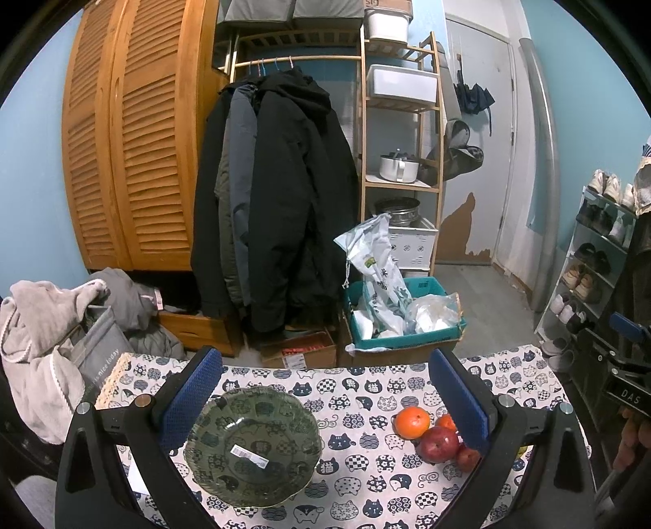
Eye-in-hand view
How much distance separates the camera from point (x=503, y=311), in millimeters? The estimated depth of point (x=503, y=311) from the camera is 1261 millimeters.
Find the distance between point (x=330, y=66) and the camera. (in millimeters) From the lens, point (x=330, y=66) is about 806 millimeters away.
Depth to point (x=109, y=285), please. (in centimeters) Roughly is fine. Relative to the camera, point (x=109, y=285) sits at a depth of 63 centimeters.
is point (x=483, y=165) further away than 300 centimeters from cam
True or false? false
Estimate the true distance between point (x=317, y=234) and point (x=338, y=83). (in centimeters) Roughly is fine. Measured in 3D, the distance from point (x=317, y=234) to point (x=338, y=83) is 74 centimeters.
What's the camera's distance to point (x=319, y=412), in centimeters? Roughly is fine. Along the camera's viewing axis, point (x=319, y=412) is 43 centimeters out.
